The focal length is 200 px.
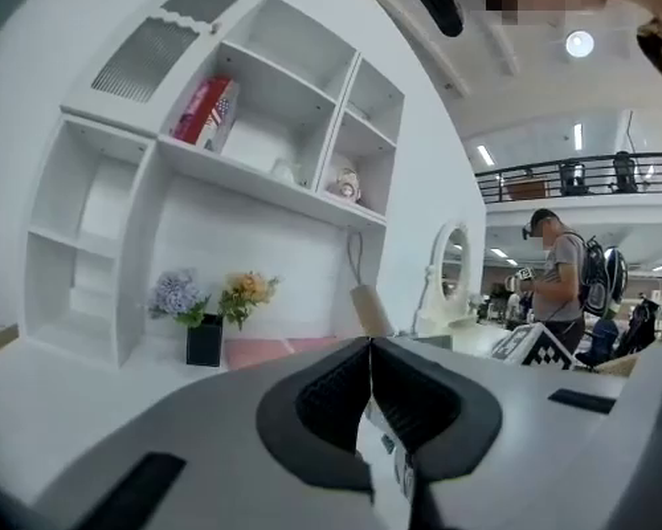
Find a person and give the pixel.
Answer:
[564, 282]

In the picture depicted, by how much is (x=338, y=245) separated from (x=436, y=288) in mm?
806

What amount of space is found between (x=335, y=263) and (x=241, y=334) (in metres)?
0.448

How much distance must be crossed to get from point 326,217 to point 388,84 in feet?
2.094

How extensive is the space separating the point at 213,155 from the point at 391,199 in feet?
1.831

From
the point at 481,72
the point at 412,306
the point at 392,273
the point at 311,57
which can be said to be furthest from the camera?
the point at 481,72

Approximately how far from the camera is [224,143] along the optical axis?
0.561 metres

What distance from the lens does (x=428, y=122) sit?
1.109 metres

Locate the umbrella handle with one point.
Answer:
[371,309]

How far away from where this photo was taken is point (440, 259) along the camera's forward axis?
3.953 ft

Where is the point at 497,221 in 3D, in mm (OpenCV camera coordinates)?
(3087, -750, 2891)

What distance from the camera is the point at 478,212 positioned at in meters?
1.689

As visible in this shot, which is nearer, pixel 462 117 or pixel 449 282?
pixel 449 282

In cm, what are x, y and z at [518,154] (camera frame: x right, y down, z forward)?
(429.6, -251.8, 295.6)

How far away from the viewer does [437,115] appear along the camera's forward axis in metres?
1.178

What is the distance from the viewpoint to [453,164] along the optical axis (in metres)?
1.334

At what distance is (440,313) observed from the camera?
1.246 meters

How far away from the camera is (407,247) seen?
3.521 ft

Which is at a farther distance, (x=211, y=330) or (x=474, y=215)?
(x=474, y=215)
